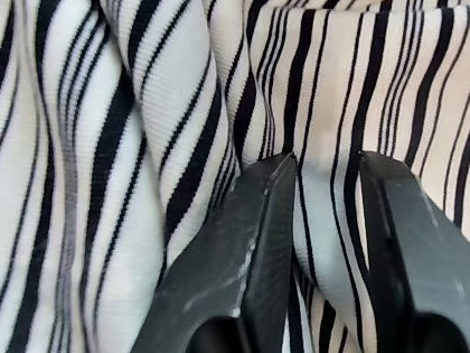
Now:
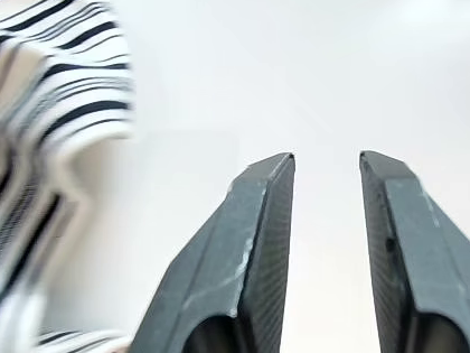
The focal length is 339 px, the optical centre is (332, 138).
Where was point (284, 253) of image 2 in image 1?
on the gripper
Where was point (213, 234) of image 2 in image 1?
on the gripper
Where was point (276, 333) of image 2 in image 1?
on the gripper
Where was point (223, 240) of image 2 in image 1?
on the gripper
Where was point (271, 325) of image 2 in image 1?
on the gripper
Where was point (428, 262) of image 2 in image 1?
on the gripper
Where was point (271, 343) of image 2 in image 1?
on the gripper
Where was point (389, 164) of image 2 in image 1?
on the gripper
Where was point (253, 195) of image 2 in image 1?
on the gripper
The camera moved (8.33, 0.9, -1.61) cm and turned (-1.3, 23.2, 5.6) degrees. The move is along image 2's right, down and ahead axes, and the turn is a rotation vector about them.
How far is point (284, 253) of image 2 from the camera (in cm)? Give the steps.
Same point in image 1: it moves with the camera, so can't triangulate
Depth by eye: about 8.6 cm
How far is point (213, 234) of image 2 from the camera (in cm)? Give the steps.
Same point in image 1: it moves with the camera, so can't triangulate
Depth by eye: about 6.5 cm
